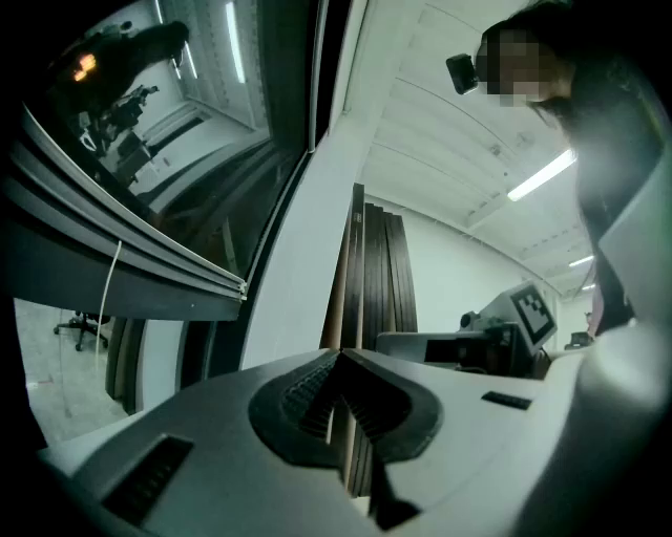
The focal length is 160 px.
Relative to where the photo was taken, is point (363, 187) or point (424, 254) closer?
point (363, 187)

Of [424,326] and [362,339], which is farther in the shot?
[424,326]

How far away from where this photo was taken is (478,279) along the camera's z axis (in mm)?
2085

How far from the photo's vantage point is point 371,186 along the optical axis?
1977 mm

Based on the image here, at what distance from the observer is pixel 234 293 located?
0.409 metres

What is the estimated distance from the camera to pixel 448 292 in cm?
192.3

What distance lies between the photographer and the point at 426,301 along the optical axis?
1827 millimetres

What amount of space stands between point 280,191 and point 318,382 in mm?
681

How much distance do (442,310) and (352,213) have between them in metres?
1.883

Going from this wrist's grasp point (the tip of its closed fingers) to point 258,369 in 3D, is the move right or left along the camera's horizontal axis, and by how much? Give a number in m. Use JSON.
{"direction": "left", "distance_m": 0.050}

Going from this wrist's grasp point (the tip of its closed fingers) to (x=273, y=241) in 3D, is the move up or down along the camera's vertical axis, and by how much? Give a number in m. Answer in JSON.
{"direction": "up", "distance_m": 0.156}

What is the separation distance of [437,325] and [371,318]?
157.2cm

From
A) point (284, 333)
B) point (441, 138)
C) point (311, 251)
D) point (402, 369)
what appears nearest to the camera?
point (402, 369)

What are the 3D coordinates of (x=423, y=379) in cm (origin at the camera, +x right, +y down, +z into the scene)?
(4.1, 5.2, 6.1)

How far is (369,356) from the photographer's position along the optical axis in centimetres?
9.5

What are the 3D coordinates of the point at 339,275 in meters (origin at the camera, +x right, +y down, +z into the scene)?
(0.008, 0.026, 0.669)

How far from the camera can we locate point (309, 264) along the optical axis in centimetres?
58.8

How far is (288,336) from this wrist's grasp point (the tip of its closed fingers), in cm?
47.1

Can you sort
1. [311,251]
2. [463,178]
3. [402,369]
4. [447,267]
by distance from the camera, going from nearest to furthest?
[402,369], [311,251], [463,178], [447,267]

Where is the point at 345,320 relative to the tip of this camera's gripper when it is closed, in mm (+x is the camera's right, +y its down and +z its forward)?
(26, 156, 517)

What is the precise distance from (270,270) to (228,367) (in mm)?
378

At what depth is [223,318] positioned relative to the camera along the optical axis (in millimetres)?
387

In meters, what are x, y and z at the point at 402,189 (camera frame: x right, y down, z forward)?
(0.876, -1.084, 1.917)

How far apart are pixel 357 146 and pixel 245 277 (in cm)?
98.4

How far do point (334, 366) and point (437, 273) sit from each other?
2.322m

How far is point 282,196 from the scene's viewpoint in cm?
59.4

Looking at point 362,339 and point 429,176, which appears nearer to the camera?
point 362,339
